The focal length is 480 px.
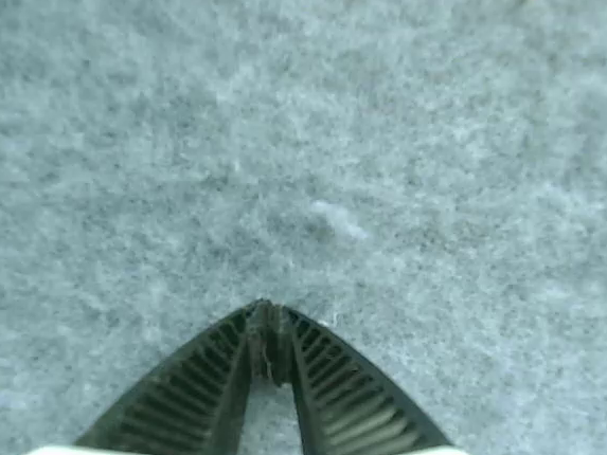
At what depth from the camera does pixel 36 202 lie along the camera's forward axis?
11.5 cm

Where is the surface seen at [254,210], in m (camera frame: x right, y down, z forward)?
(-0.012, -0.004, 0.118)

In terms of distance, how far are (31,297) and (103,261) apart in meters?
0.019

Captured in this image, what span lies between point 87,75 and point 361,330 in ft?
0.300

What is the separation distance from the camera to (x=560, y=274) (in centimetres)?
12.5

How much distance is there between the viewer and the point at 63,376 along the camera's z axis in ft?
0.381

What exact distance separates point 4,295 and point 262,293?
0.061 metres

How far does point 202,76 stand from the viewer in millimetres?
116

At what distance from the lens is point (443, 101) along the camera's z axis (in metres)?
0.121

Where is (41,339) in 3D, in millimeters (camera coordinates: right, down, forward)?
(-63, 27, 116)

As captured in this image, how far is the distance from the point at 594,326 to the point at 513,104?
6.2 centimetres

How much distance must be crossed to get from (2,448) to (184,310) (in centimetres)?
5.5

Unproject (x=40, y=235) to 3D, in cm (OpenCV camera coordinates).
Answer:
(-6.3, 0.2, 11.5)

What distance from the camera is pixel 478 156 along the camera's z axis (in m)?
0.122

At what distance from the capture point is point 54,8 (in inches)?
4.46

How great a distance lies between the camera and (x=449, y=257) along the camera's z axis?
0.402 feet

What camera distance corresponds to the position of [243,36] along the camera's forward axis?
117 millimetres

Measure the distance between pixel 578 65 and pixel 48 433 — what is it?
161mm
